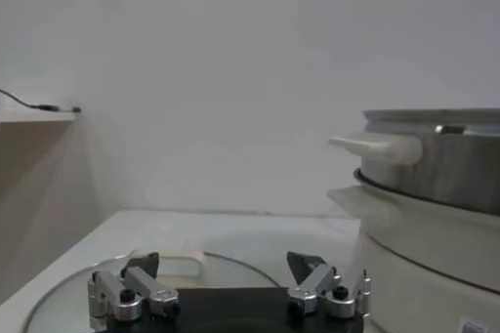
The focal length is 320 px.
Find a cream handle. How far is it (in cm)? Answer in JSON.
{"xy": [394, 148], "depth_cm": 25.7}
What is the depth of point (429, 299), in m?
0.259
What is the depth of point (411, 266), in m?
0.273
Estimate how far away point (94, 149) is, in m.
0.699
